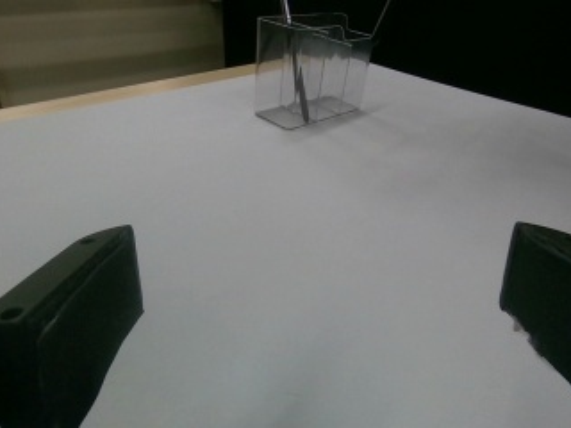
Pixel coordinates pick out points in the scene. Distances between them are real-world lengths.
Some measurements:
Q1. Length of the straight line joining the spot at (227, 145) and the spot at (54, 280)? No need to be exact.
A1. 314 mm

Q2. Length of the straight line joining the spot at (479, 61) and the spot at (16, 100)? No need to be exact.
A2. 1434 mm

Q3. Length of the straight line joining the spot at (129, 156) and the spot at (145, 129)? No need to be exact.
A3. 59 mm

